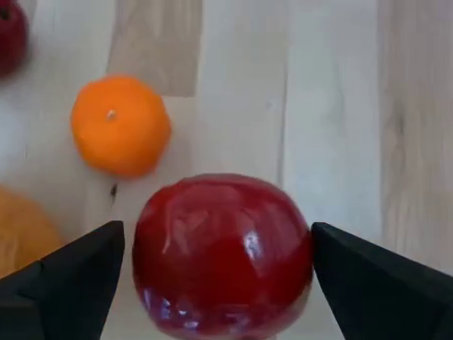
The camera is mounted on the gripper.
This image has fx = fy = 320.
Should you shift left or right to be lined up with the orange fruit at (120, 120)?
Left.
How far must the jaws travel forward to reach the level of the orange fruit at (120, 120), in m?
Roughly 0.026 metres.
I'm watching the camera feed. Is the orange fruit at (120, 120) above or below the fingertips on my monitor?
Above.
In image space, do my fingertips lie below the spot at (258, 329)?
No.
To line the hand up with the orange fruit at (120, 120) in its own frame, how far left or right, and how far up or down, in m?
Left: 0.036 metres; up: 0.034 metres.
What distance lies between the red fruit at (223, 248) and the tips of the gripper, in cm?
Roughly 2.8 centimetres.
